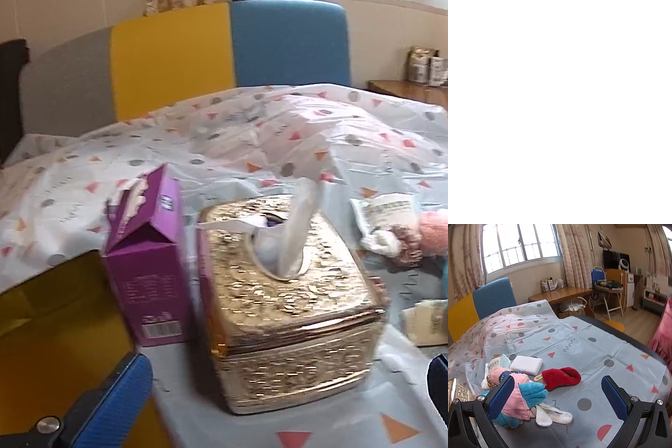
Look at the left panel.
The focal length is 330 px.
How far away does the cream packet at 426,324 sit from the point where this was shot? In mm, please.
The cream packet at 426,324 sits about 250 millimeters away.
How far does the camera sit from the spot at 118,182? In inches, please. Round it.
The camera is 24 inches from the spot at 118,182.
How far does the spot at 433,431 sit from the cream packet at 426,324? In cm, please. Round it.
Somewhere around 10 centimeters.
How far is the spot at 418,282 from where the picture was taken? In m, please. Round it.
It's about 0.33 meters away.
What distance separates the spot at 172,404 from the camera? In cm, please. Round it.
About 25 centimeters.
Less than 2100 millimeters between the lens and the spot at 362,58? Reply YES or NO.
YES
